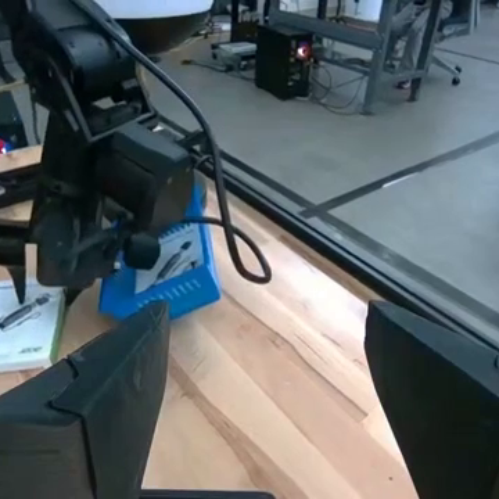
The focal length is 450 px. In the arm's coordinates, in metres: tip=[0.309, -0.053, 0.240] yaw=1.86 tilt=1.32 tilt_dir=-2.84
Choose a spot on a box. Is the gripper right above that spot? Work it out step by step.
Box: at (9, 330)
Going straight down, the gripper lands: below the picture
Offset right in the picture ≈ -0.231 m
Offset up in the picture ≈ 0.223 m
Picture right, in the arm's axes = (cos(yaw), sin(yaw)) = (cos(1.86), sin(1.86)) = (-0.285, 0.958)
Picture up, in the arm's axes = (-sin(yaw), cos(yaw)) = (-0.958, -0.285)
Move = offset right × picture right + offset up × picture up = -0.231 × (-0.285, 0.958) + 0.223 × (-0.958, -0.285) = (-0.148, -0.285) m
Target = tip + move = (0.309, -0.053) + (-0.148, -0.285) = (0.161, -0.338) m
Length of the move = √((-0.148)² + (-0.285)²) = 0.321 m
Lined up (within 0.02 m)? 0.321 ≥ 0.02, so no
